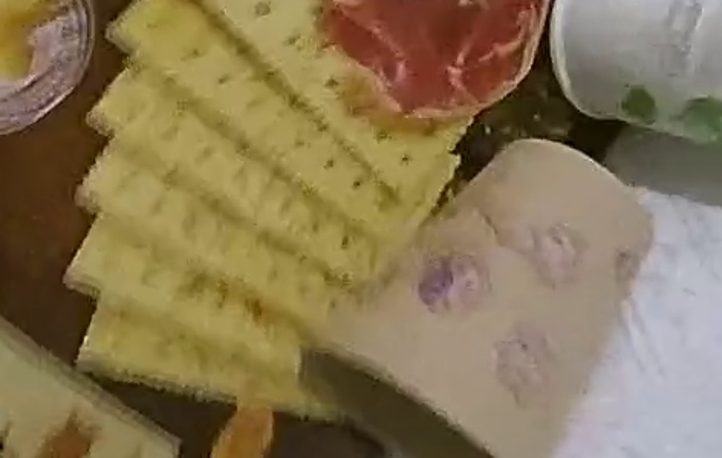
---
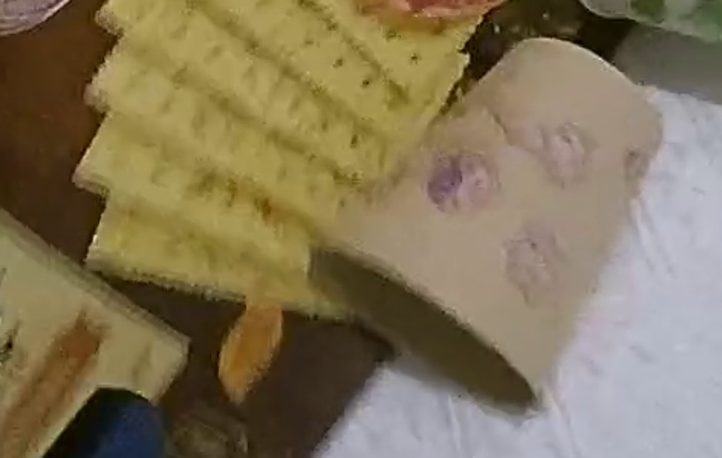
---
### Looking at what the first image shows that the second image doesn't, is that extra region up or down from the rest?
up

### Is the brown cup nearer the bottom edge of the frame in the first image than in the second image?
yes

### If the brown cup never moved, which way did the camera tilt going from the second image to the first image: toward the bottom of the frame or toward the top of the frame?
toward the top of the frame

